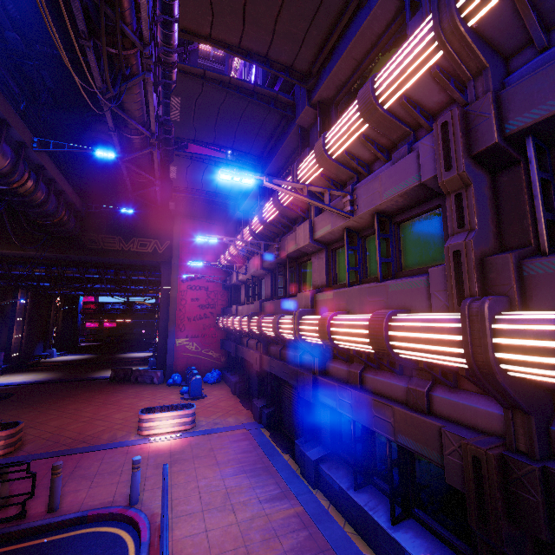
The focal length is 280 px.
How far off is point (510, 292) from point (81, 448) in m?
13.3

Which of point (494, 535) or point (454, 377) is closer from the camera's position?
point (494, 535)

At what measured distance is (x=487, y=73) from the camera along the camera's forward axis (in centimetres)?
396

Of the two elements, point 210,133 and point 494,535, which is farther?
point 210,133

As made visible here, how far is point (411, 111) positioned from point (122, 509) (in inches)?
431

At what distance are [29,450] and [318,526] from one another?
10.4 metres

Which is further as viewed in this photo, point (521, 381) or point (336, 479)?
point (336, 479)

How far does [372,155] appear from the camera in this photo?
6660 mm

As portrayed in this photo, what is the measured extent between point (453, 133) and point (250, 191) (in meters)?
13.1

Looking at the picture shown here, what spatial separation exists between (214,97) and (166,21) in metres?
5.52

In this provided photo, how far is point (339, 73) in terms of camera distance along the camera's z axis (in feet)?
26.5

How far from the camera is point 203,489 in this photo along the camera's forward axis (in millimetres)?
7617

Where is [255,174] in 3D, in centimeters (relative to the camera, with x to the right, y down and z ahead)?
(-47, -221, 596)

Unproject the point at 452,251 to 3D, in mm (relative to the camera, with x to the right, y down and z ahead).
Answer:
(2514, -368, 3992)

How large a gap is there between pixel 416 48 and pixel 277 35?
5.24 meters

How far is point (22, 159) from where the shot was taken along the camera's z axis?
40.2 ft

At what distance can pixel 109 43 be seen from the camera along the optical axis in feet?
31.6

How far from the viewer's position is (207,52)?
108 feet

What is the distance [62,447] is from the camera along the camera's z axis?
10055 mm

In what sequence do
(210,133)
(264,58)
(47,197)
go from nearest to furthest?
(264,58)
(210,133)
(47,197)

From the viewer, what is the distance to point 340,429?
25.9ft

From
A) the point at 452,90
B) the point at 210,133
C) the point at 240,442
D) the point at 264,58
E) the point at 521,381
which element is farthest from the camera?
the point at 210,133

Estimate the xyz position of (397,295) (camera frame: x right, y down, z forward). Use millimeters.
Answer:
(2303, 341, 5320)
